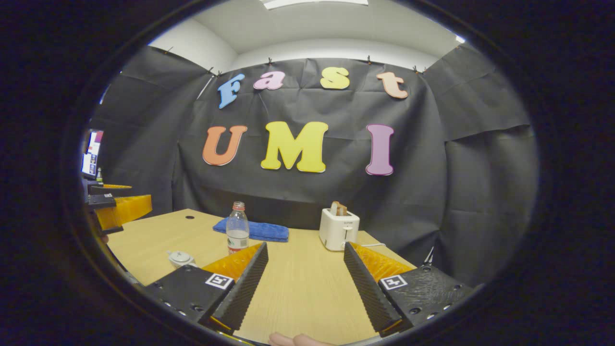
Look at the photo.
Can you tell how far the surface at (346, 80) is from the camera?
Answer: 862 mm
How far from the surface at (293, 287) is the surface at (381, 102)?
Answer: 1065 mm
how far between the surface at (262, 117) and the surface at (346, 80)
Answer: 646 mm
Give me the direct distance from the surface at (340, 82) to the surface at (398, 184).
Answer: 836 mm
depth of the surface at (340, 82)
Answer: 868 mm
